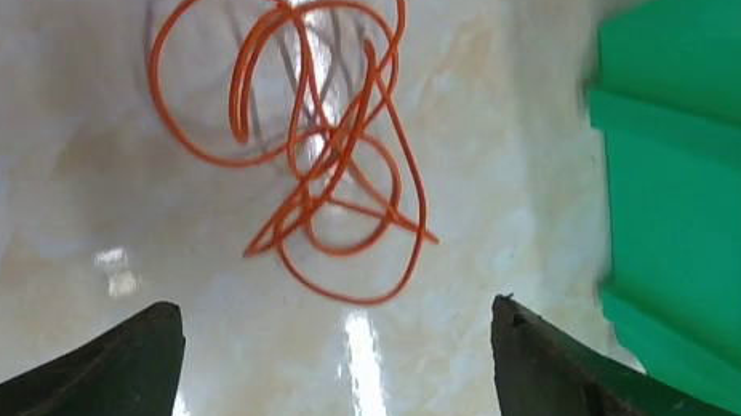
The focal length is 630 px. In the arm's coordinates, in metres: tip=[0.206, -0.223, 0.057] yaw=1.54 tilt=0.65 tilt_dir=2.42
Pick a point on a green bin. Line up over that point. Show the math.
Green bin: pixel (714, 88)
Going straight down, the gripper lands at: (268, 245)
Offset right in the picture ≈ 0.118 m
Offset up in the picture ≈ 0.045 m
Picture right, in the arm's axes = (cos(yaw), sin(yaw)) = (cos(1.54), sin(1.54)) = (0.031, 1.000)
Picture up, in the arm's axes = (-sin(yaw), cos(yaw)) = (-1.000, 0.031)
Move = offset right * picture right + offset up * picture up = 0.118 * (0.031, 1.000) + 0.045 * (-1.000, 0.031) = (-0.041, 0.119) m
Target = tip + move = (0.206, -0.223) + (-0.041, 0.119) = (0.165, -0.104) m
Length of the move = sqrt((-0.041)^2 + 0.119^2) = 0.126 m
Lined up before the move (within 0.02 m)? 0.126 >= 0.02, so no
